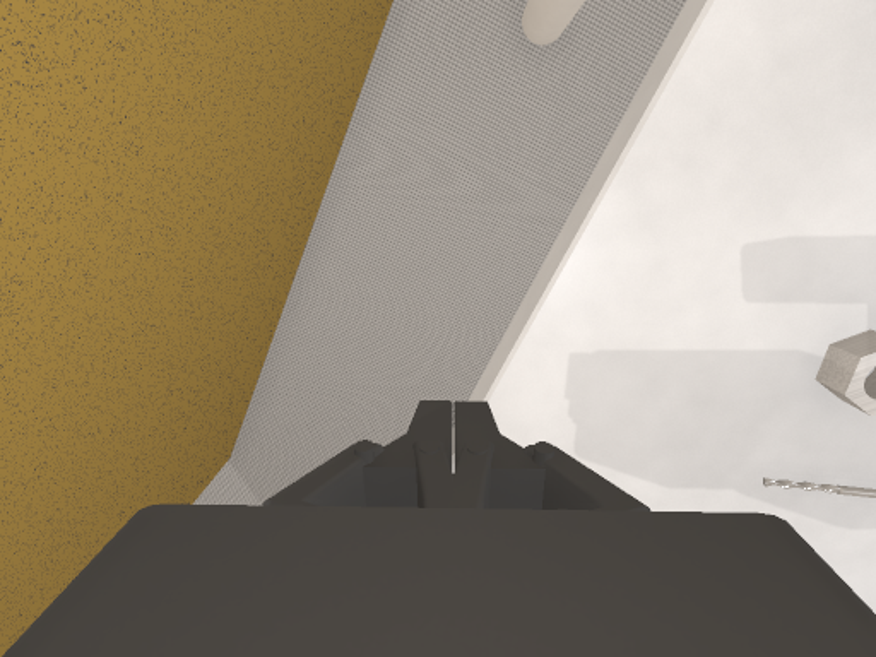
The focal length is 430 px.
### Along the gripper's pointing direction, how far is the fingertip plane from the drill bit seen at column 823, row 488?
82 mm

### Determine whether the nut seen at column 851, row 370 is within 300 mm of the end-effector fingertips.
Yes

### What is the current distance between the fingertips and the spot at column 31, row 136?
347 mm

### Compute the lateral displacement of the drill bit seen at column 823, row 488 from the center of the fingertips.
Right 197 mm

